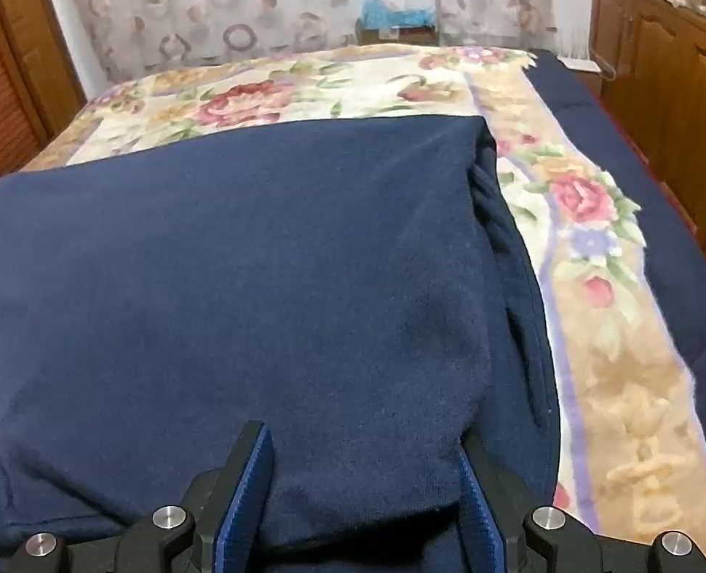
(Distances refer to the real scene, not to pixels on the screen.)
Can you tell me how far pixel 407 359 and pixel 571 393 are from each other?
351mm

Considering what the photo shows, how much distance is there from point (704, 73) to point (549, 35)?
899 millimetres

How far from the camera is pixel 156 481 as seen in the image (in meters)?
0.121

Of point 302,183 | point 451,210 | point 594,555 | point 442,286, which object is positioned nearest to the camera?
point 594,555

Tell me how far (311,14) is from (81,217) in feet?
6.081

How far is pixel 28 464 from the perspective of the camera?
0.407ft

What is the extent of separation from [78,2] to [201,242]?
2318 millimetres

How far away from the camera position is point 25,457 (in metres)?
0.126

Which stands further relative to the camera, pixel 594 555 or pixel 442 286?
pixel 442 286

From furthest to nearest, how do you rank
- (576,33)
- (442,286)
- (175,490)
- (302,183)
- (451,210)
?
(576,33), (302,183), (451,210), (442,286), (175,490)

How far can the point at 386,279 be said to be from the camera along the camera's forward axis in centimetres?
15.5

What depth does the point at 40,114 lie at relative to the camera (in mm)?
1090

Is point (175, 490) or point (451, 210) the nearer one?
point (175, 490)

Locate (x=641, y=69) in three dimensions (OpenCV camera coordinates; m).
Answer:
(1.046, -0.816, 1.257)

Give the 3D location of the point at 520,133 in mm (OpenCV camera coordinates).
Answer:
(315, -295, 781)

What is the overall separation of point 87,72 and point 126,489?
2457 mm

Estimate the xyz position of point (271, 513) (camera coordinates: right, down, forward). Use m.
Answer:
(-0.021, 0.057, 0.102)

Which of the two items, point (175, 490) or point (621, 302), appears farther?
point (621, 302)

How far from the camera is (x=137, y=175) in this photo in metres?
0.252

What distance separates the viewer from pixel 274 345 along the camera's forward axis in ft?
0.488

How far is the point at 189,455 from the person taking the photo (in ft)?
0.416

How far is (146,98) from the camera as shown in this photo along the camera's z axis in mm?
1162

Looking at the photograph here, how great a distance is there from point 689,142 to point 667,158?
162 millimetres
